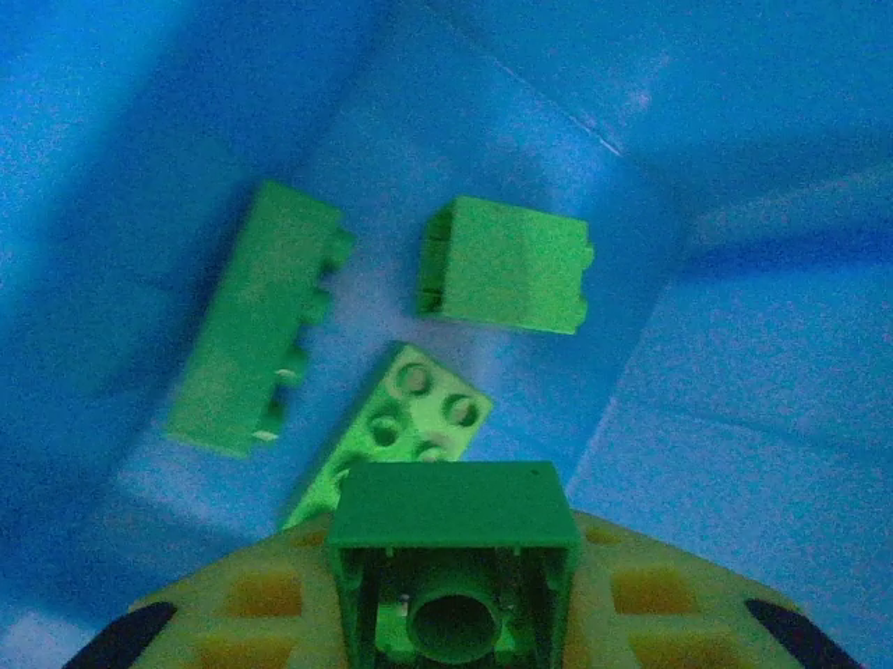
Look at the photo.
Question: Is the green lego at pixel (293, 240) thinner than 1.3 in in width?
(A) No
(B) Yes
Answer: (B)

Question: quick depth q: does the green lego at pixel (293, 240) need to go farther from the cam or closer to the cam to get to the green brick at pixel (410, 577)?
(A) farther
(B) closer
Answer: (B)

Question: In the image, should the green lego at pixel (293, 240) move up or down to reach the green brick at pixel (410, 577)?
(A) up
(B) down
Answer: (B)

